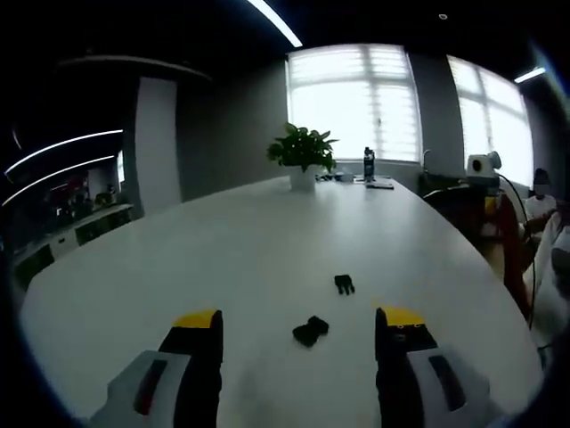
Relative to the camera, point [180, 106] sits at a depth of 253cm.
From where the picture was taken, the white pot located at [303, 180] is about 97cm away.
In the real scene, the dark bottle located at [368, 164] and the wide pale pillar located at [157, 144] are separated by 268cm, point to point.
Of the wide pale pillar located at [157, 144] and the dark bottle located at [368, 164], the one nearer the lens is the dark bottle.
The depth of point [265, 169] is 249cm.
